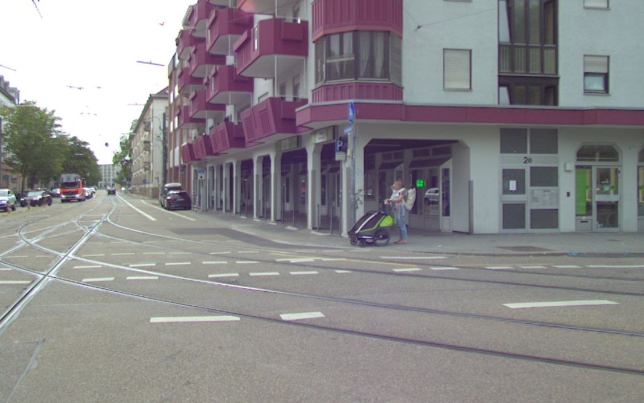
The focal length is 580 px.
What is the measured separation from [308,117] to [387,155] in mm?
7549

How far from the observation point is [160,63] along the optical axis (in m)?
33.3

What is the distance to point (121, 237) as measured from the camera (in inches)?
680

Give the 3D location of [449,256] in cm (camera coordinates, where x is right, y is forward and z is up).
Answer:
(268, 1259, -112)

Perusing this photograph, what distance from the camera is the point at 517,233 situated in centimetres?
1848

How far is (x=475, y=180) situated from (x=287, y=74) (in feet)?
29.2

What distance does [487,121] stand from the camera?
18.2 metres

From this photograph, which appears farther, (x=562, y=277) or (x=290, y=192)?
(x=290, y=192)

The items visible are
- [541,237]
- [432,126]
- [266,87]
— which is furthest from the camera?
[266,87]

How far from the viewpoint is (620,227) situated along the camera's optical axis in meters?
19.9

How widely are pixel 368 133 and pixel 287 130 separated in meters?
3.97

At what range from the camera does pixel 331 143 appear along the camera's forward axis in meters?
20.0

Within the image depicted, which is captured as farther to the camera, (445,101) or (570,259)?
(445,101)

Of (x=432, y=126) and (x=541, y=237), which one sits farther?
(x=432, y=126)

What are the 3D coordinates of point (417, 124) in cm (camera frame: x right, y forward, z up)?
(292, 1815, 230)

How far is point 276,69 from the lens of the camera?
23.5 m

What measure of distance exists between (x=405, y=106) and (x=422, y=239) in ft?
12.3

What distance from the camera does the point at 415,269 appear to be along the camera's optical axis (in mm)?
10211

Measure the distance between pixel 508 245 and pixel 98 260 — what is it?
9483 mm

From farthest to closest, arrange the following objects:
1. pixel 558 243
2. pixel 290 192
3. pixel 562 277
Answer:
pixel 290 192, pixel 558 243, pixel 562 277

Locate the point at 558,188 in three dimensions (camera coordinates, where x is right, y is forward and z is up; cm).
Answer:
(756, 1929, 42)

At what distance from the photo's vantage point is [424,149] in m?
22.2

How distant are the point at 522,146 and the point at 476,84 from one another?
2480 mm
